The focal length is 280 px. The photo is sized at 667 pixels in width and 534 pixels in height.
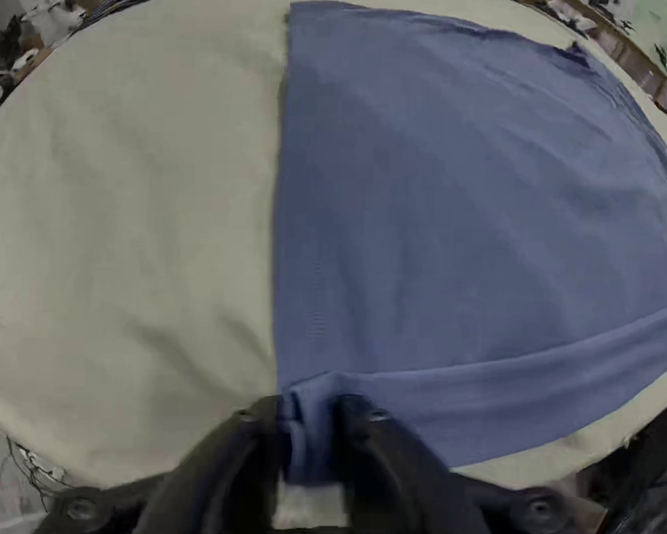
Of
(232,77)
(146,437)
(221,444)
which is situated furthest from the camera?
(232,77)

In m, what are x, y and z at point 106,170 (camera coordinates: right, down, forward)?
(-0.150, -0.067, 0.141)

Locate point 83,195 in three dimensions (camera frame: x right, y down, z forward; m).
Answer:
(-0.164, -0.050, 0.133)

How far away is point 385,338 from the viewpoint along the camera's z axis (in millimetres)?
123

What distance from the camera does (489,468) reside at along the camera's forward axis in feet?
0.380

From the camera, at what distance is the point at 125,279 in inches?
4.75

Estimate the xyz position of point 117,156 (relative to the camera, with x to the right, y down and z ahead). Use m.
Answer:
(-0.146, -0.078, 0.146)

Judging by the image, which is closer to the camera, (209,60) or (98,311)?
(98,311)

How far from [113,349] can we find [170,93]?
0.193 metres

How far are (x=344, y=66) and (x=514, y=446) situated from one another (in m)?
0.281

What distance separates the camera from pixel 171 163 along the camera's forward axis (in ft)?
0.473

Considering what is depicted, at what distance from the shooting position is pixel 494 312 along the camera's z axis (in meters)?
0.132

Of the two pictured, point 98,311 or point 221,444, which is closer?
point 221,444

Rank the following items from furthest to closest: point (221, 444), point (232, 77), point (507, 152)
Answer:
point (232, 77), point (507, 152), point (221, 444)

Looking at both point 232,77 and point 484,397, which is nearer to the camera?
point 484,397

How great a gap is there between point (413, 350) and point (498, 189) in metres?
0.107

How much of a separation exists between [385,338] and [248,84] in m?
0.195

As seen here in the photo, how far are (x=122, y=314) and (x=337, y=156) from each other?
14.1 cm

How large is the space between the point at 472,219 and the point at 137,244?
0.181 metres

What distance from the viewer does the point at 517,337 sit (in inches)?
5.11

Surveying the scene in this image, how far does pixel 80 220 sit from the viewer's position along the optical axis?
0.413ft

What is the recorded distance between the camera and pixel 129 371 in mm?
114

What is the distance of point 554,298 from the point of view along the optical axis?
13.5cm
